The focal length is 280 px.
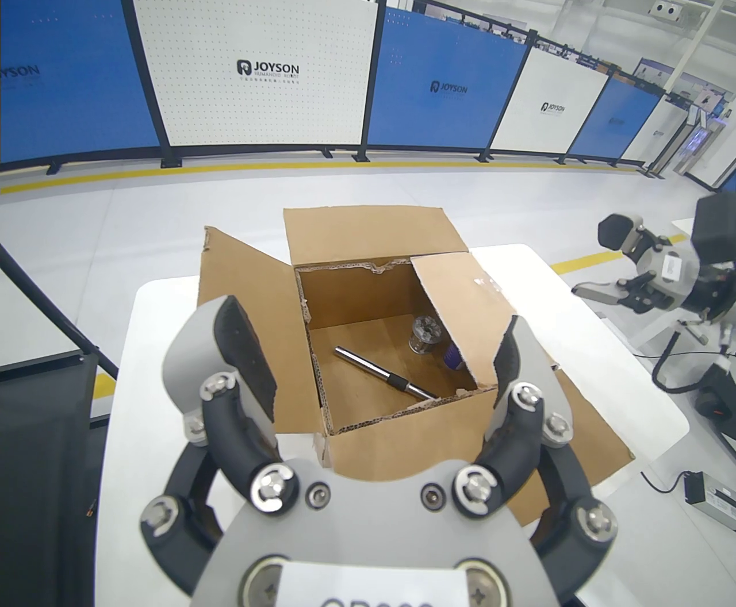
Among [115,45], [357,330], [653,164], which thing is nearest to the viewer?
[357,330]

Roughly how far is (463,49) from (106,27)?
232.8 centimetres

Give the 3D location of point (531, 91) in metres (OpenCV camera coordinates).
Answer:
(1.503, -2.058, 2.520)

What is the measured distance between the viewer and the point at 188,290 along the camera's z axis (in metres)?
0.516

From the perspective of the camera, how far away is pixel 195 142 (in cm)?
185.9

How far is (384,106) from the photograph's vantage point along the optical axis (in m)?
2.200

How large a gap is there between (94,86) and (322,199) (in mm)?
1435

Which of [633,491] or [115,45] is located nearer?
[633,491]

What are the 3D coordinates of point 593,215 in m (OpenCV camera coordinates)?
(2.076, -0.840, 2.534)

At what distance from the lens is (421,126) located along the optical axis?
244.3cm

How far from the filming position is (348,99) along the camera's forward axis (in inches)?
80.57

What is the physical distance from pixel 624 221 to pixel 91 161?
2.850m

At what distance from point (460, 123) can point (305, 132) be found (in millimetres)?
1465

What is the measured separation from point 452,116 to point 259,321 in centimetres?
291.4

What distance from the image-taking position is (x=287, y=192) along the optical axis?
190.6 centimetres

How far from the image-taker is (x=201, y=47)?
1.485 meters

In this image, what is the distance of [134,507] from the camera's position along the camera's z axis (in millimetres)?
304

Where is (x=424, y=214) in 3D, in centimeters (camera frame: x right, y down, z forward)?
(9.2, -16.6, 51.3)

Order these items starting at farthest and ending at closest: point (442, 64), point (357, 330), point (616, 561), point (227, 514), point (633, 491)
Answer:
point (442, 64) → point (633, 491) → point (616, 561) → point (357, 330) → point (227, 514)

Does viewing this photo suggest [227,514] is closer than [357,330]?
Yes

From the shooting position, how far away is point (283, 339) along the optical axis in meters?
0.289

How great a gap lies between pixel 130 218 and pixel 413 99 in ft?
7.308

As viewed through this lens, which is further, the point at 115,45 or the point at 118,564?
the point at 115,45
